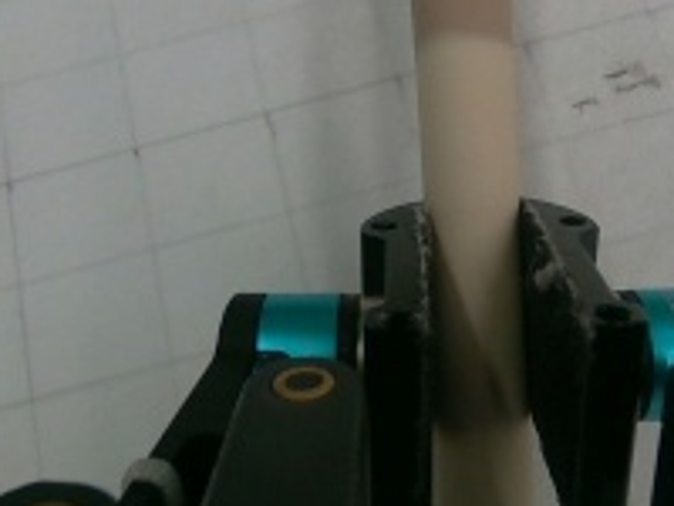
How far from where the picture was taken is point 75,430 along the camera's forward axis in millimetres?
123

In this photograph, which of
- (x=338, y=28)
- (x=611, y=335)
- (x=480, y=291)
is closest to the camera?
(x=611, y=335)

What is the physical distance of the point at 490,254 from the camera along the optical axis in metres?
0.089

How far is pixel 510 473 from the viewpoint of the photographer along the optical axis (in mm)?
86

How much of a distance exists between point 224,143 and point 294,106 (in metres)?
0.014

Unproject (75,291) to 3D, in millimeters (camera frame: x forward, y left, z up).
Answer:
(129, 44, -7)

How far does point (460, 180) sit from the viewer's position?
0.290ft

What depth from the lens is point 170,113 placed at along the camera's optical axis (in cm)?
13.5

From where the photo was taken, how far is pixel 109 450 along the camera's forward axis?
121 mm

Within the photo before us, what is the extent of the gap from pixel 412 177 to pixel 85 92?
2.49 inches

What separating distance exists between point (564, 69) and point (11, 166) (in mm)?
101

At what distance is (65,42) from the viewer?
14.3 centimetres

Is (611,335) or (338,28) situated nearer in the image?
(611,335)

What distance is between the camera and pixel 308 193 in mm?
127

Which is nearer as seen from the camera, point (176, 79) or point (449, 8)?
point (449, 8)

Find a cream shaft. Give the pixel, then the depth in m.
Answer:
(470, 139), 0.088 m

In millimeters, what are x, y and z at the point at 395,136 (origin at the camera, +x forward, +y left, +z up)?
(128, -11, 20)
